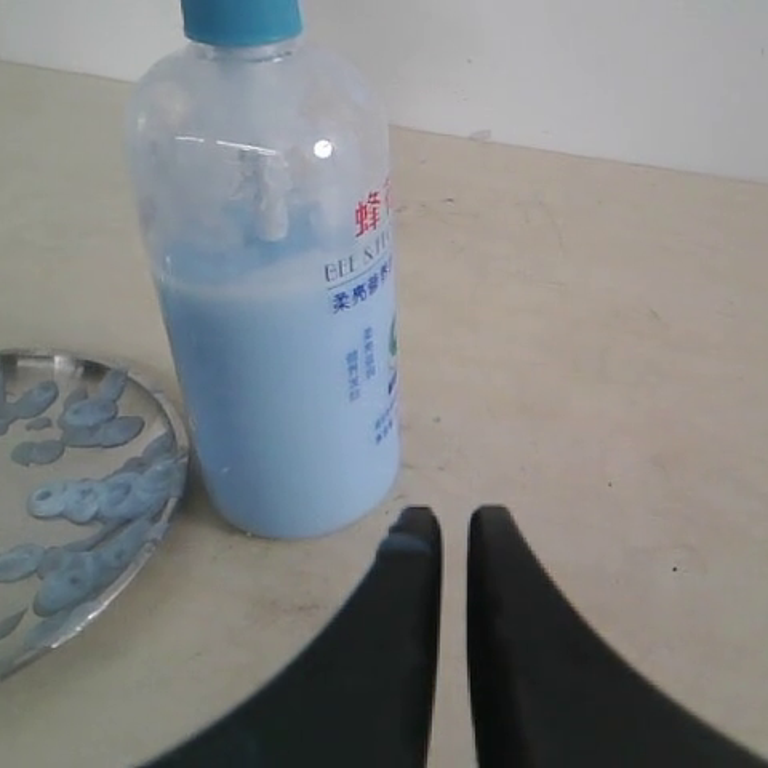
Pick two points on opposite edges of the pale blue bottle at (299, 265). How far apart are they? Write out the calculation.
Physical size ~ 7.9 cm
Endpoints: (154, 272), (392, 261)
Apparent size = sqrt((392 - 154)**2 + (272 - 261)**2) = 238 px
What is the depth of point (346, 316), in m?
0.265
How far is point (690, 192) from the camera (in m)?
0.577
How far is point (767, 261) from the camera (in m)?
0.498
